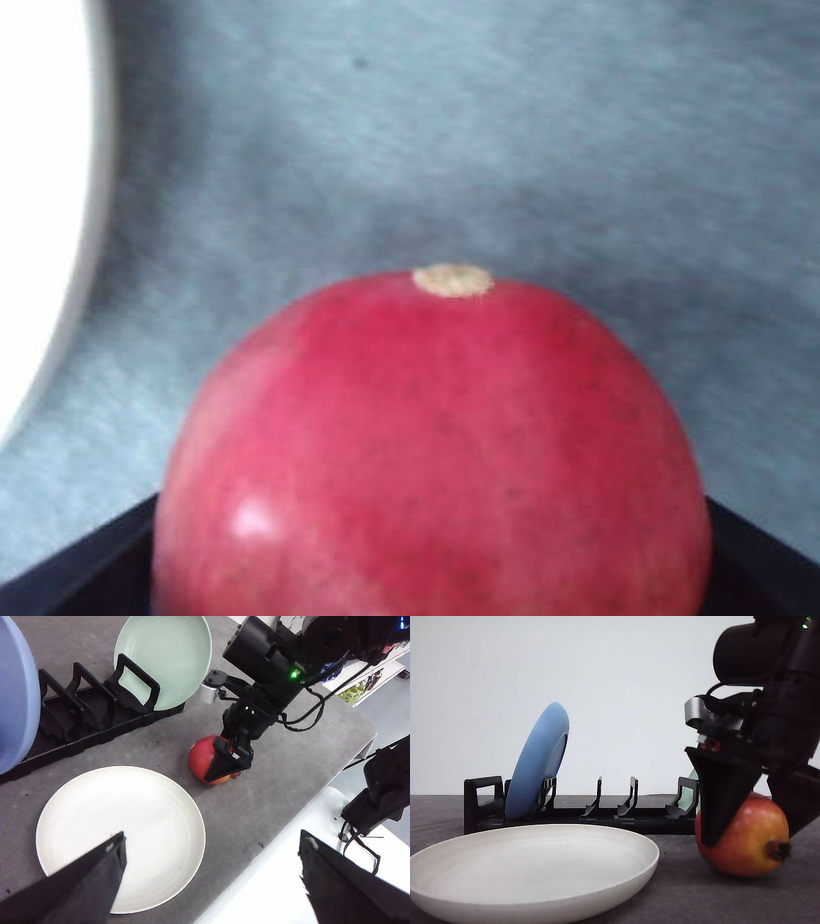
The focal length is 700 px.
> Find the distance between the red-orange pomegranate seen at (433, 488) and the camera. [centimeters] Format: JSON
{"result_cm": 6.9}
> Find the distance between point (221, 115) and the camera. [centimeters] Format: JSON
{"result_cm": 14.9}
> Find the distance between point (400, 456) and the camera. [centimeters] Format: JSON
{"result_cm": 7.1}
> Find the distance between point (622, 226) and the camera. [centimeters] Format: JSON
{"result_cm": 13.1}
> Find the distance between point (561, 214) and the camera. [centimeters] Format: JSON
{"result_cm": 13.4}
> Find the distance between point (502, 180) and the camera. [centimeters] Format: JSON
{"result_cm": 13.6}
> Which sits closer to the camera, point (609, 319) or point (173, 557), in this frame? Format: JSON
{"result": "point (173, 557)"}
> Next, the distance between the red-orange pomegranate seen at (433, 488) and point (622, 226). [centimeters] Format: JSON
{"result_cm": 8.0}
